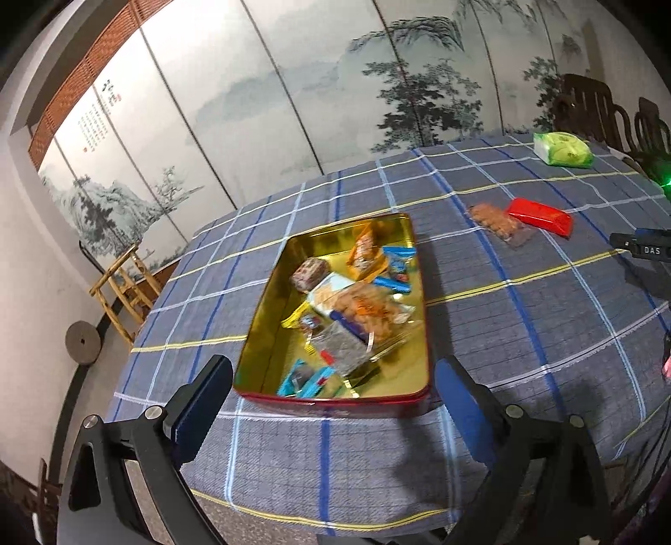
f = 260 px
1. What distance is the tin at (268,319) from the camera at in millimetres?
294 mm
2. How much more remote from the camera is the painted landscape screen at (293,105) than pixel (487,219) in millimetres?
612 mm
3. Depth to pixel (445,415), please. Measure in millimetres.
180 mm
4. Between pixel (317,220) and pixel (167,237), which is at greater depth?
Pixel (167,237)
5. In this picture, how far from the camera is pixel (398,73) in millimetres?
782 mm
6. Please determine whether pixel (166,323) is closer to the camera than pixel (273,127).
Yep
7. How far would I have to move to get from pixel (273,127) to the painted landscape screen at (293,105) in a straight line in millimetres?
139 mm
